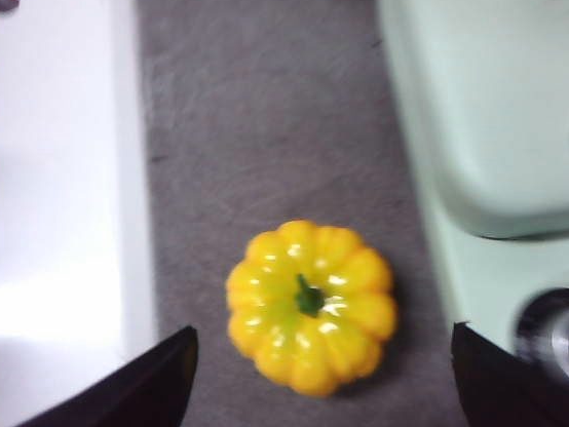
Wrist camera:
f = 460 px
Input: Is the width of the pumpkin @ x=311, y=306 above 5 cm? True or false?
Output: True
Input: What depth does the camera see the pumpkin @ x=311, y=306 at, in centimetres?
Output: 20.0 cm
